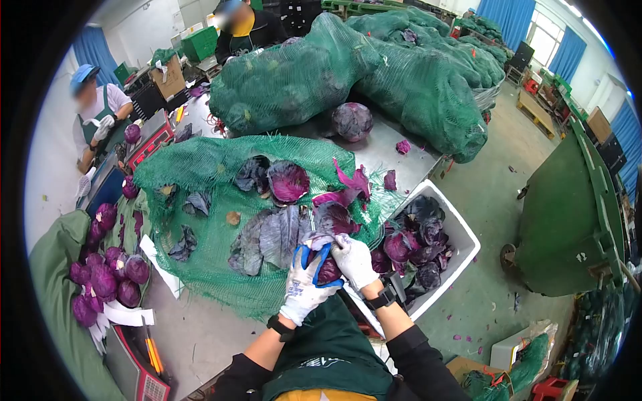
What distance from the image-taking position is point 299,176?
0.585 metres

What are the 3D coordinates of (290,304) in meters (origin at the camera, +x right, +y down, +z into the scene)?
(-0.098, 0.190, 0.377)

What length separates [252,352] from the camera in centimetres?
31.0

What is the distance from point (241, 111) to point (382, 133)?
0.508 meters

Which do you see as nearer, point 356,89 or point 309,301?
point 309,301

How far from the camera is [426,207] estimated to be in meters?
0.947

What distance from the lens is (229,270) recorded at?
481 mm

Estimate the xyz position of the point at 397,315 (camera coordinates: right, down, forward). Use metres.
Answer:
(0.116, 0.208, 0.358)

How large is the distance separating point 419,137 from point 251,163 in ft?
1.992

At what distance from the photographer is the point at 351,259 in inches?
15.01

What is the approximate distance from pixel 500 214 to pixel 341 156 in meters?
1.799

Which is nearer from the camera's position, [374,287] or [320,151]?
[374,287]

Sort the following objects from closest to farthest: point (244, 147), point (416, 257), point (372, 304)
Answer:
1. point (372, 304)
2. point (244, 147)
3. point (416, 257)

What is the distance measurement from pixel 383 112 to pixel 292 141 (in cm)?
40.4

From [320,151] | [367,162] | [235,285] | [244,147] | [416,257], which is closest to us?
[235,285]

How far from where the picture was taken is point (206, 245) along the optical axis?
46.4 centimetres

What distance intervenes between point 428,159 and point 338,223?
405 mm

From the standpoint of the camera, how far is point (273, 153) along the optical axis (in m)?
0.537

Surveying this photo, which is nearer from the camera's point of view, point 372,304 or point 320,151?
point 372,304

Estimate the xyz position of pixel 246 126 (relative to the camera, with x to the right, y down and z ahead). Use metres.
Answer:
(-0.332, -0.300, 0.634)

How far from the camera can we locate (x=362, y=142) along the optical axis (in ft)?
2.284

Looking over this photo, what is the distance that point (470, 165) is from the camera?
1.754 meters

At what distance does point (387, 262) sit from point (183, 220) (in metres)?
0.741
